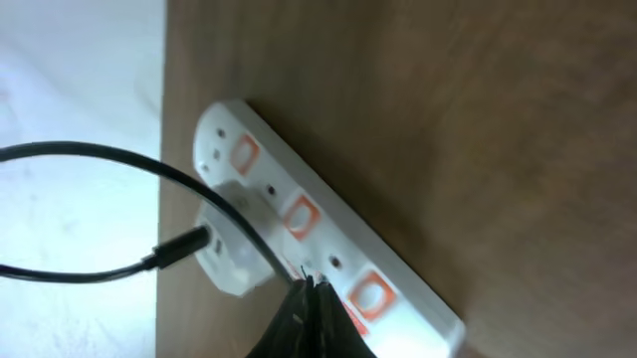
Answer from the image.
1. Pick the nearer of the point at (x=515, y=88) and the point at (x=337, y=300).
the point at (x=337, y=300)
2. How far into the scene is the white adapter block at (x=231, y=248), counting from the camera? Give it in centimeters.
17.0 cm
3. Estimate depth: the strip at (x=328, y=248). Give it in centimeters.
16.8 cm
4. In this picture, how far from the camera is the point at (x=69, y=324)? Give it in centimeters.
47.0 cm
